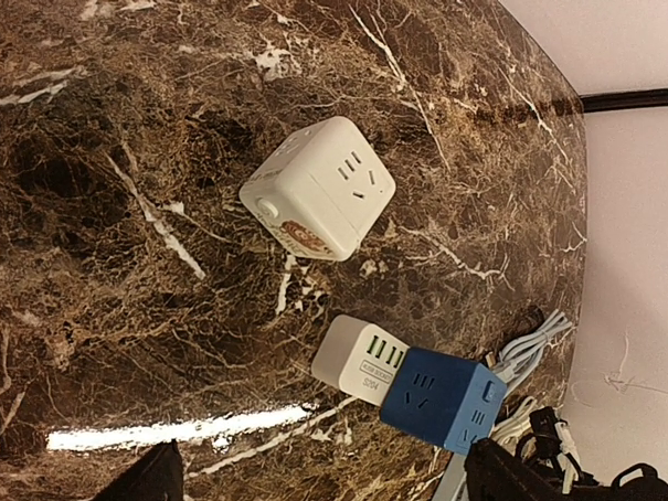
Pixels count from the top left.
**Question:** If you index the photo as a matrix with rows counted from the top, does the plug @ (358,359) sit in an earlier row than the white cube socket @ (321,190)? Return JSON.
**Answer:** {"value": "no"}

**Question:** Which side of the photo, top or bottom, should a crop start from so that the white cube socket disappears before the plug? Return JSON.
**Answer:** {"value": "top"}

